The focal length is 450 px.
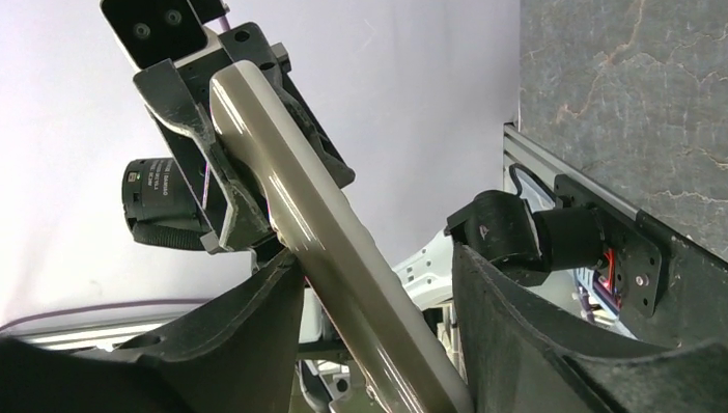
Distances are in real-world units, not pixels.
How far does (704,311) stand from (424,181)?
1.547 feet

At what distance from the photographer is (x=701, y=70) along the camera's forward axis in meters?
0.29

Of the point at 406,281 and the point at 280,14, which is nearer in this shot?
the point at 406,281

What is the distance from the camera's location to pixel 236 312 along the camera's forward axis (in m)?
0.09

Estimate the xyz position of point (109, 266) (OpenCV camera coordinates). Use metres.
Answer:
(-0.436, 0.102, 0.786)

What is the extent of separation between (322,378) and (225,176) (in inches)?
25.51

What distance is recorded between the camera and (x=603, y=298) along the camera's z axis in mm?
462

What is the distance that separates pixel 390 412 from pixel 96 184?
29.44 inches

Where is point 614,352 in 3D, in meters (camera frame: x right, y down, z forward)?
(0.035, 0.020, 0.060)

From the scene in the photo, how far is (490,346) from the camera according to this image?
3.59 inches

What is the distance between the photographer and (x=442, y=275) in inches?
17.62

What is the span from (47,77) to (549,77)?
699mm

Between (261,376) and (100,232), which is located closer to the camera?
(261,376)

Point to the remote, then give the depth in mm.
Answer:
(340, 264), 122 mm

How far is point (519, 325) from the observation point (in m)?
0.08

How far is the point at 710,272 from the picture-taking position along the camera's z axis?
0.30 meters

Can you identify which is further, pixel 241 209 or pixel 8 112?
pixel 8 112

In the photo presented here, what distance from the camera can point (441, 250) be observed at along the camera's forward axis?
451 millimetres
